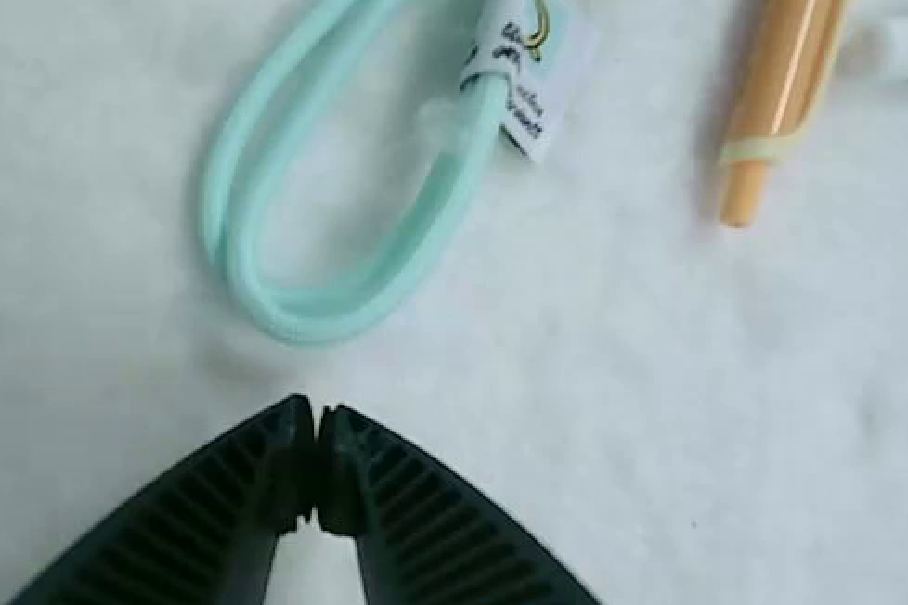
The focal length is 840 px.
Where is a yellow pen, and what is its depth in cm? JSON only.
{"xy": [784, 47], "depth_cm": 16.7}
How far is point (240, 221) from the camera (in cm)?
15.3
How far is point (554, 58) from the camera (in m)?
0.17
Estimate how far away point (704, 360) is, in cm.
17.1
